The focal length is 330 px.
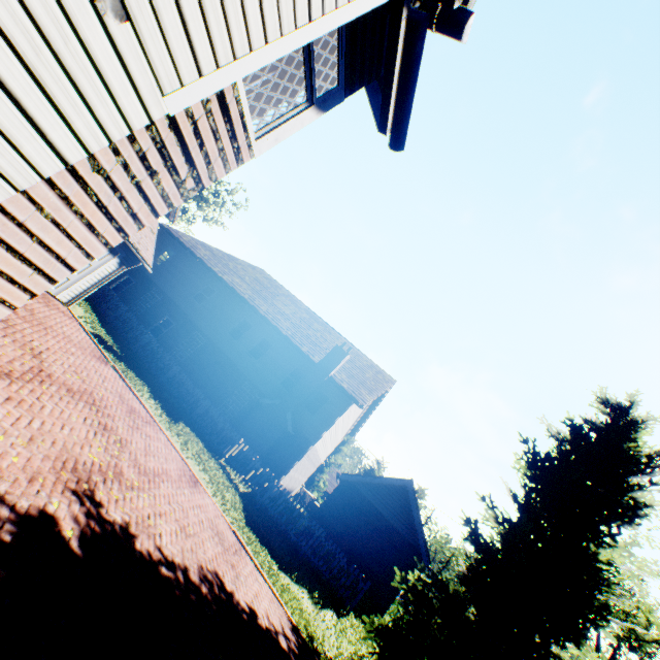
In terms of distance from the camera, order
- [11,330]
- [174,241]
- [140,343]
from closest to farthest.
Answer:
[11,330] < [140,343] < [174,241]

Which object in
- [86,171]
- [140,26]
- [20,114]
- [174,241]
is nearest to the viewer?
[20,114]

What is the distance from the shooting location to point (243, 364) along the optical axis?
67.7 ft

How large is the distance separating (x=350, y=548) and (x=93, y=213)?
705 inches

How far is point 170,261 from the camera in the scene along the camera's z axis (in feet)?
80.1

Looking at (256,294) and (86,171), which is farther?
(256,294)

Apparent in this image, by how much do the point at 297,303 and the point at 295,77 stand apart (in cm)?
2372

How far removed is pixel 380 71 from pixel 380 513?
1789 centimetres

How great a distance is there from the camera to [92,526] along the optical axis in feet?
16.4

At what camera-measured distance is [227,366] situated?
20578 mm

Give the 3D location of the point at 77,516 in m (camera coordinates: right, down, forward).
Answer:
(-3.75, 2.77, 4.90)

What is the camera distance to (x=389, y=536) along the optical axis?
1636cm

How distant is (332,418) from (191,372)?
9181 mm

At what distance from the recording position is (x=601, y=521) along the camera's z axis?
10711 millimetres

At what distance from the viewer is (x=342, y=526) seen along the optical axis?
16594 millimetres

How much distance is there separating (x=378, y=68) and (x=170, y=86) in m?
3.45

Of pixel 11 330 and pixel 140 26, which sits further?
pixel 11 330

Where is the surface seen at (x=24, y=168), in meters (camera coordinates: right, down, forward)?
(-1.93, -1.02, 2.09)

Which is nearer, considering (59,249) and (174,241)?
(59,249)

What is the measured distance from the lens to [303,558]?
13.7m

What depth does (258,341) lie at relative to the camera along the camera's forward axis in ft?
69.7

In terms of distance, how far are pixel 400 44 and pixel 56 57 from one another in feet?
12.2

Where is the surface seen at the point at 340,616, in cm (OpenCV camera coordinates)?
(40, 1068, 1232)
